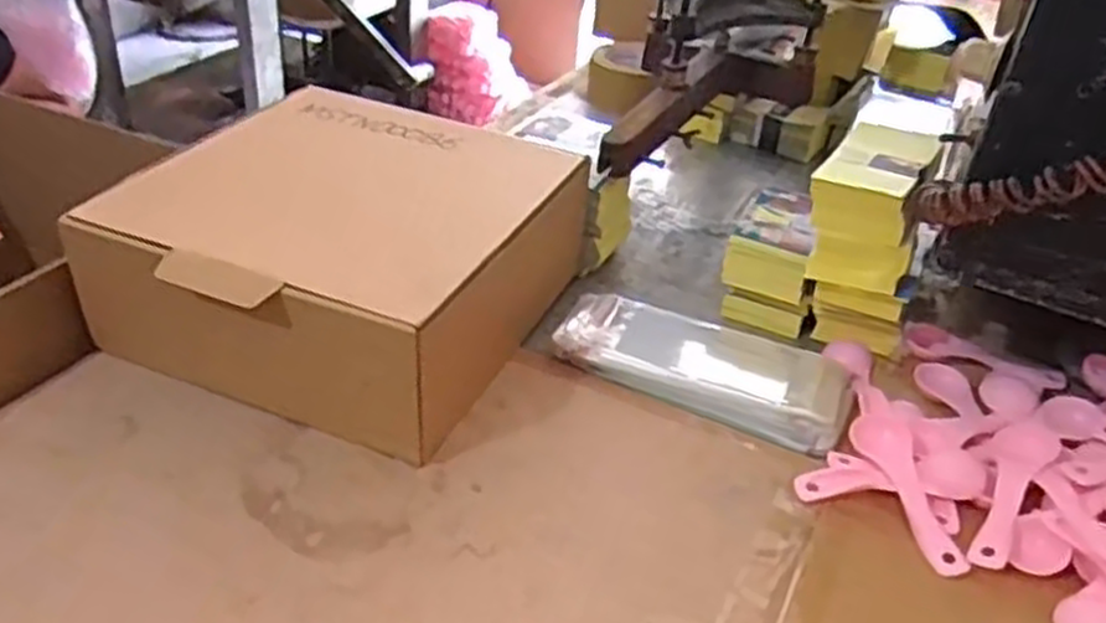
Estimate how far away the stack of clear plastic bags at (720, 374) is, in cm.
63.8
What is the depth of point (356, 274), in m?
0.581
